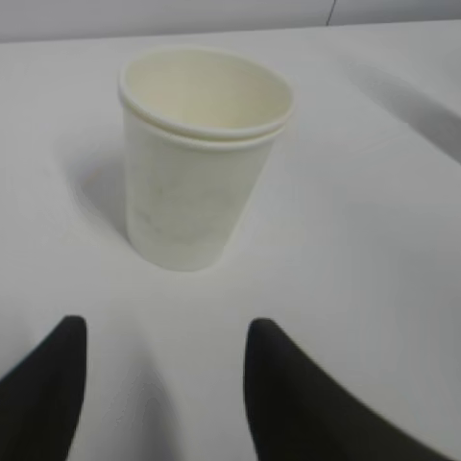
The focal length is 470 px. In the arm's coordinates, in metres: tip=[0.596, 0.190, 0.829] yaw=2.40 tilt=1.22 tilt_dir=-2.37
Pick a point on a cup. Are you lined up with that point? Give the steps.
Cup: at (197, 164)
Going straight down, the gripper lands at: (137, 446)
Error right in the picture ≈ 0.009 m
Error up in the picture ≈ 0.072 m
Picture right, in the arm's axes = (cos(yaw), sin(yaw)) = (cos(2.40), sin(2.40)) = (-0.737, 0.675)
Picture up, in the arm's axes = (-sin(yaw), cos(yaw)) = (-0.675, -0.737)
Move = error right · picture right + error up · picture up = 0.009 · (-0.737, 0.675) + 0.072 · (-0.675, -0.737) = (-0.055, -0.047) m
New position = tip + move = (0.596, 0.190) + (-0.055, -0.047) = (0.541, 0.143) m
Length of the move = √((-0.055)² + (-0.047)²) = 0.072 m
Lined up (within 0.02 m)? 0.072 ≥ 0.02, so no
